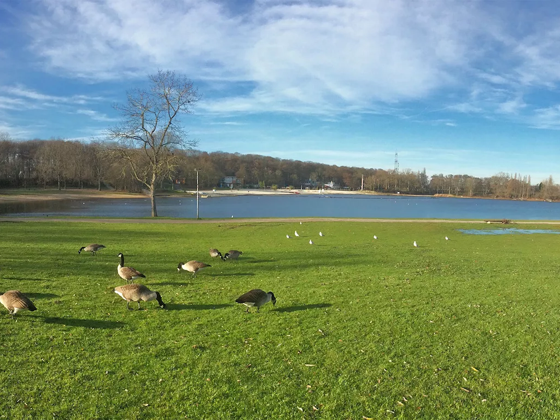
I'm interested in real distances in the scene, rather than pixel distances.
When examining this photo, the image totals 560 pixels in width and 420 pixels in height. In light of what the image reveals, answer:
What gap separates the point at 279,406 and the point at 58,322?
4.97m

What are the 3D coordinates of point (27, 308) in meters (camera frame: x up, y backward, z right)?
(-1.83, -7.47, -4.69)

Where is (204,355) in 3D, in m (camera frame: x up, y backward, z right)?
(-2.30, -6.22, -1.19)

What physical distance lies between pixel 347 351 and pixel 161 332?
334 centimetres

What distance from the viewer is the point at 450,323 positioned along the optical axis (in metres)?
7.95

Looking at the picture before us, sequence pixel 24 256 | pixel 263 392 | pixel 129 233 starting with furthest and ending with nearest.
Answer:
1. pixel 129 233
2. pixel 24 256
3. pixel 263 392

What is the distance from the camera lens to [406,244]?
22.4 meters

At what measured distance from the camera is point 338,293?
1033 centimetres

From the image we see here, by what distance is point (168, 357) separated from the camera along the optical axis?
6102mm

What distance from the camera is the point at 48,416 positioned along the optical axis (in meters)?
4.56

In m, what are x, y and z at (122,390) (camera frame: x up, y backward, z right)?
(-2.34, -5.15, -2.04)

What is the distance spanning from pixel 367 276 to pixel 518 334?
18.4 feet

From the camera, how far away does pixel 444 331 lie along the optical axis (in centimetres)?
747

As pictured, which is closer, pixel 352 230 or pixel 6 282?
pixel 6 282

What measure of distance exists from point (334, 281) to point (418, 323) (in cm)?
408

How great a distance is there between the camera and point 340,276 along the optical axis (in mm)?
12674

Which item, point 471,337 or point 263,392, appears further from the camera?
point 471,337

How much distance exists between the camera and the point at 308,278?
1243cm

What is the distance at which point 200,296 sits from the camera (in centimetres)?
983

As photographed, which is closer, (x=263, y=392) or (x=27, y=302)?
(x=263, y=392)

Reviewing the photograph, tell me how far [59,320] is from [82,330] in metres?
0.81

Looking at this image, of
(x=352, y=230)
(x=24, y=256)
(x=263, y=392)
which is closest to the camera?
(x=263, y=392)

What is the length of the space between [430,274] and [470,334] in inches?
243
